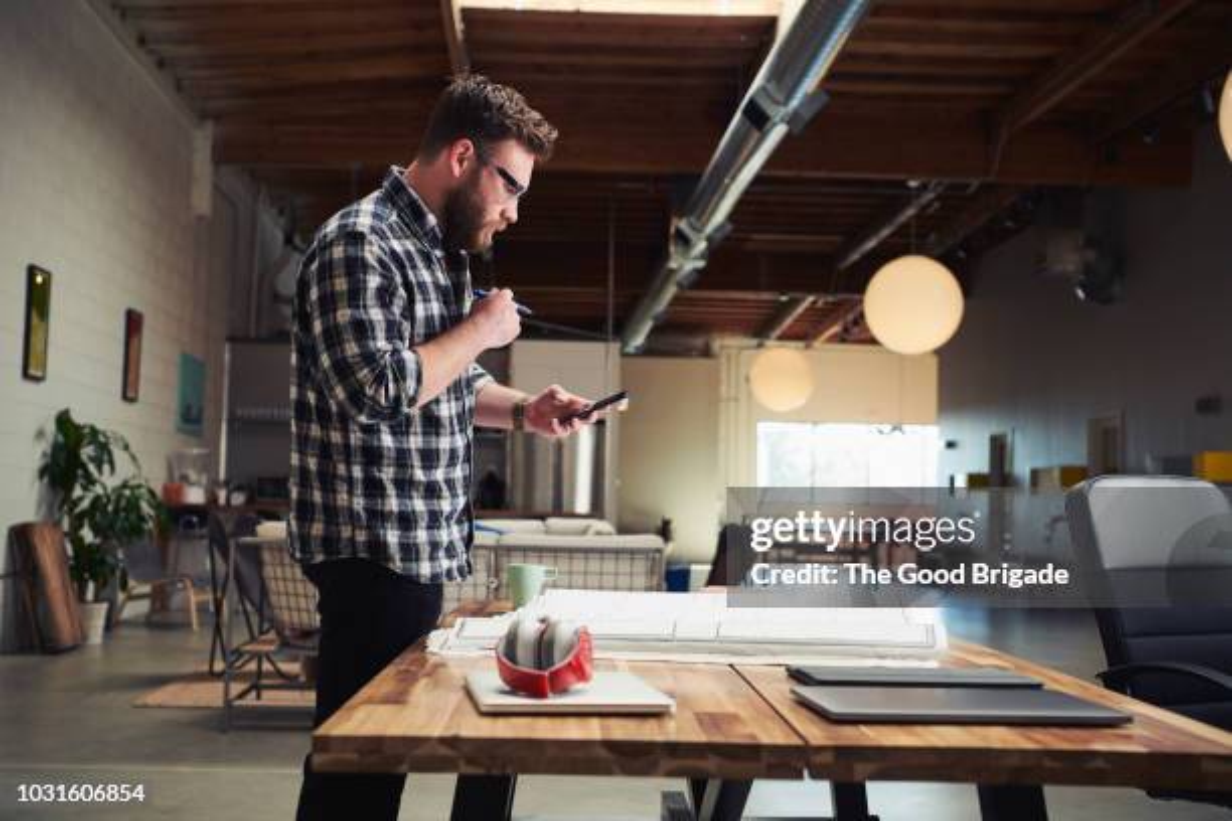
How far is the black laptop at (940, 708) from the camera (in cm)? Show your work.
Endpoints: (803, 705), (1120, 710)
Actual size: about 26.7 cm
Apparent size = sqrt((1120 - 803)^2 + (710 - 705)^2) = 317 px
Focal length: about 1380 px
Distance = focal length * actual size / apparent size = 1380 * 26.7 / 317 = 116.2 cm
